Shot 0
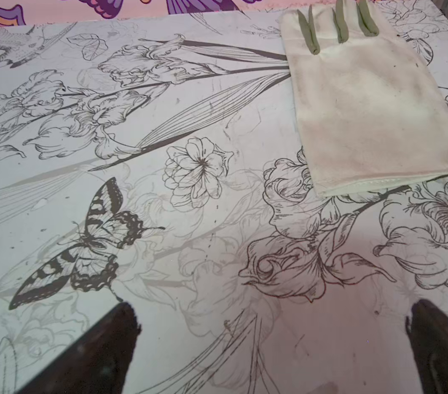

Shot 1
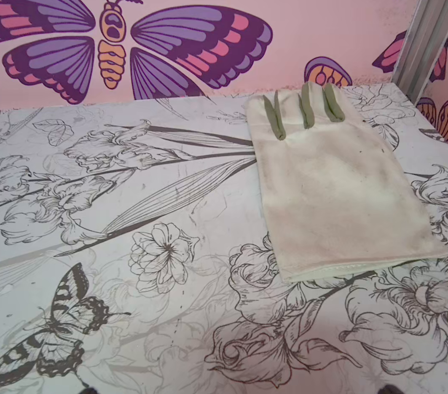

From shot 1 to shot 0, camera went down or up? down
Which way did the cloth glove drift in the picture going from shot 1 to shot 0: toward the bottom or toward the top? toward the top
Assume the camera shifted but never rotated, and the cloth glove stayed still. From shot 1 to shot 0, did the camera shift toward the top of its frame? no
